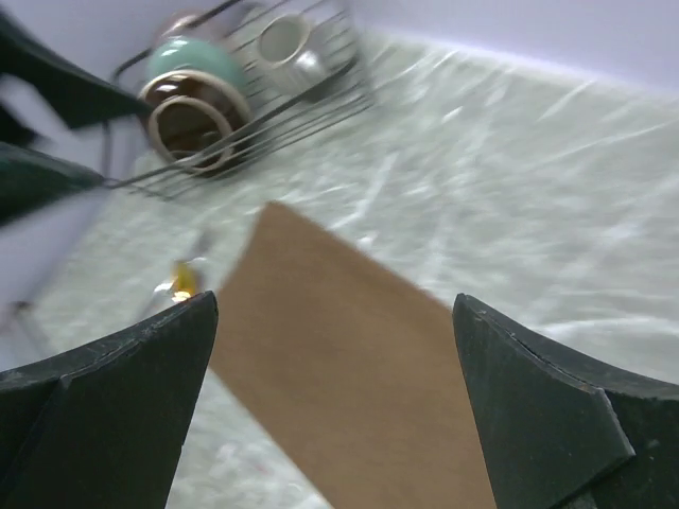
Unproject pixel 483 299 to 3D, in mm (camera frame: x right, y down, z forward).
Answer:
(140, 49, 433)

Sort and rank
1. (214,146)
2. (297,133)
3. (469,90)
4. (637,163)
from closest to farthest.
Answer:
(637,163) < (469,90) < (214,146) < (297,133)

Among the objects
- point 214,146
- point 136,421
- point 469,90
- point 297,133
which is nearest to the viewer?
point 136,421

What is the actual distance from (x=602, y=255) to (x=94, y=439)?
439mm

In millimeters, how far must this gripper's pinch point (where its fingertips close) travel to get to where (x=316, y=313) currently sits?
360

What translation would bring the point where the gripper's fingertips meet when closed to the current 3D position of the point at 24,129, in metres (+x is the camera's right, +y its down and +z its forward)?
(-0.241, -0.112, 0.165)

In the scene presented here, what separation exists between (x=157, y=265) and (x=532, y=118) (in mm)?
564

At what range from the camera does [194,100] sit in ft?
1.812

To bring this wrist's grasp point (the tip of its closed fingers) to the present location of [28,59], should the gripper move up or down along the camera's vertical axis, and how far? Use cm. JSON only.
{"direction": "up", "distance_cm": 15.6}

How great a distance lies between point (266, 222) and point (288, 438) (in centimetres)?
28.3

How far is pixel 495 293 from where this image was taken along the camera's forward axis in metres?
0.430

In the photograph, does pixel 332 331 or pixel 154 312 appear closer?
pixel 332 331

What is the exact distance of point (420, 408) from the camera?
16.48 inches

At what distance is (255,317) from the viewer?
1.762 feet

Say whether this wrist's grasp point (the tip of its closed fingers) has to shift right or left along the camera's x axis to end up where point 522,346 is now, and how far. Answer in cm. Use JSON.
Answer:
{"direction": "right", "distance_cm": 4.5}

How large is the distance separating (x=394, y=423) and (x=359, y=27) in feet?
1.897

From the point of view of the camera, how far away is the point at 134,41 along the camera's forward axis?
706 mm

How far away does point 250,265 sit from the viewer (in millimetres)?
571

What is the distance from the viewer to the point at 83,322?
668mm

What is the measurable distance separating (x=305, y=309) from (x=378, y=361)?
0.115 meters

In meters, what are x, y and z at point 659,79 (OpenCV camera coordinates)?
(0.318, -0.177, 0.422)

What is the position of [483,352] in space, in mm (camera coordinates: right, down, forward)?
(38, 28, 118)

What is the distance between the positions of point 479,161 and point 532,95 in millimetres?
102

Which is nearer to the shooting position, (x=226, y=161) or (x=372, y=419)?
(x=372, y=419)

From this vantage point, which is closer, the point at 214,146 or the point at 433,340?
the point at 433,340

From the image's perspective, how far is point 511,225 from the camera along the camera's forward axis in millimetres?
448

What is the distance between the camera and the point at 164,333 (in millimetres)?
109
